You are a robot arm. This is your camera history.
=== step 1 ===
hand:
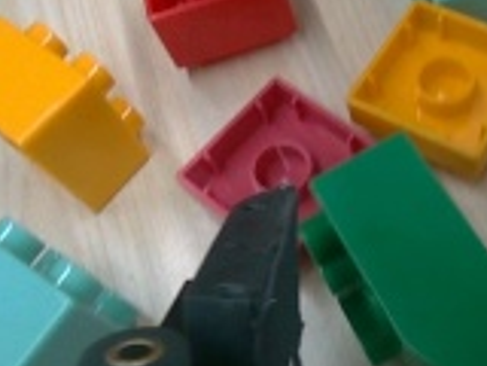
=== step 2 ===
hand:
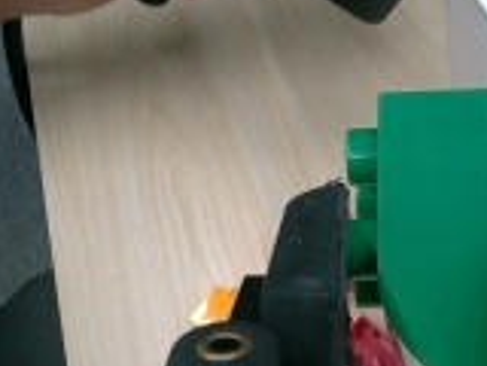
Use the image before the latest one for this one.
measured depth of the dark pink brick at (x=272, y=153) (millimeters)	144
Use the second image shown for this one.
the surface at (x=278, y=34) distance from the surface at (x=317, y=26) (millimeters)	24
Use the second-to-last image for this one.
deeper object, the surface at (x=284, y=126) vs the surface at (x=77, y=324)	surface at (x=284, y=126)
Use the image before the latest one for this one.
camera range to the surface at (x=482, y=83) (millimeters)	140
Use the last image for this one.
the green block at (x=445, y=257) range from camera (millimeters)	93
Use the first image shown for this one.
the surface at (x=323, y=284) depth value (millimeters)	137
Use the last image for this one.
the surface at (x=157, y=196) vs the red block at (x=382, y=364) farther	surface at (x=157, y=196)
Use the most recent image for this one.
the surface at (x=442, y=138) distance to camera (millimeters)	112
